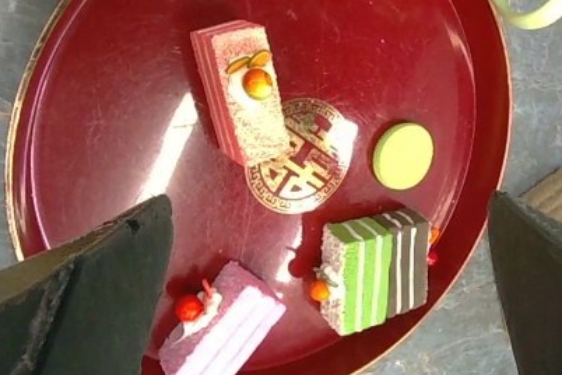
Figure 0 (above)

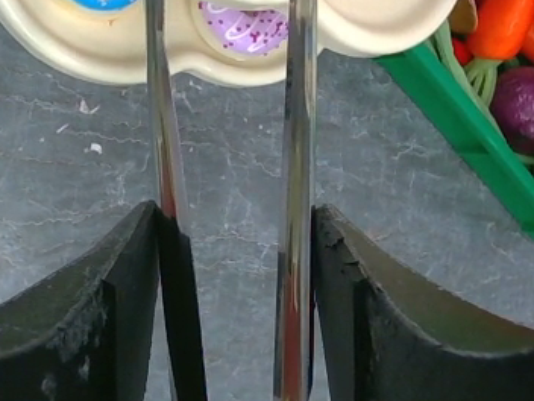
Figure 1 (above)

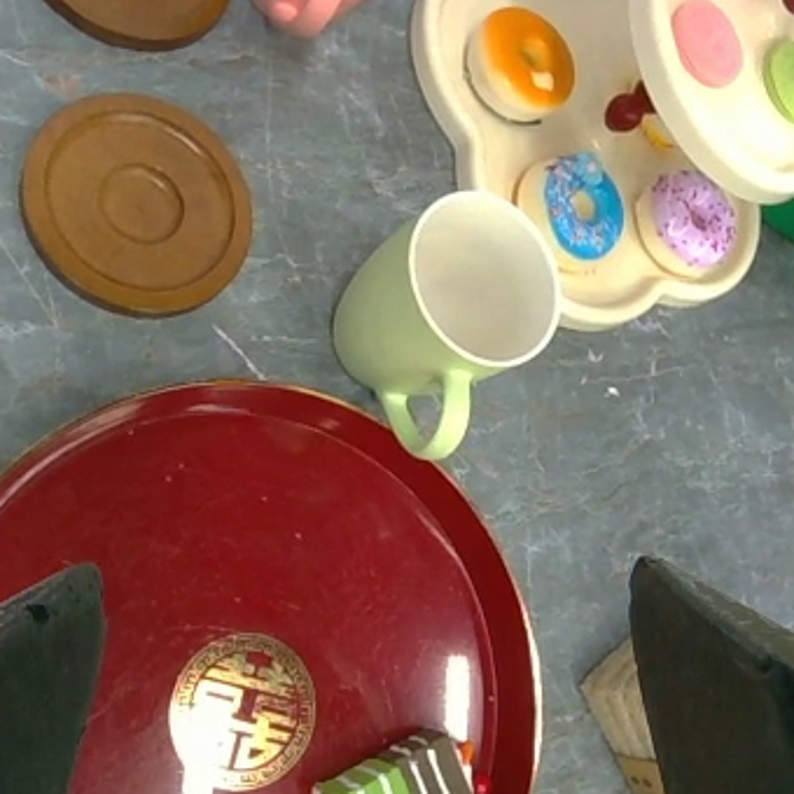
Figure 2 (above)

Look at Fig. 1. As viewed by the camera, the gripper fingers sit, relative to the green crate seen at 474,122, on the left.
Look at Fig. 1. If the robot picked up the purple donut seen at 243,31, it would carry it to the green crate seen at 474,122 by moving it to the right in the frame.
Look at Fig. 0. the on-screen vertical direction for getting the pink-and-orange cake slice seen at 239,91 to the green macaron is down
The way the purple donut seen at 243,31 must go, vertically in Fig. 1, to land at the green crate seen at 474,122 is down.
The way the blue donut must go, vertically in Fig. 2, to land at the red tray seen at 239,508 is down.
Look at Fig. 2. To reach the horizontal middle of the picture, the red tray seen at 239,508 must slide right.
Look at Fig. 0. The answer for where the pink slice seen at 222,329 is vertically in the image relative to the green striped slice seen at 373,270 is down.
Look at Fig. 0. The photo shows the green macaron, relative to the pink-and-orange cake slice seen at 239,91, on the right.
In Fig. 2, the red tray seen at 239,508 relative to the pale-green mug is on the left.
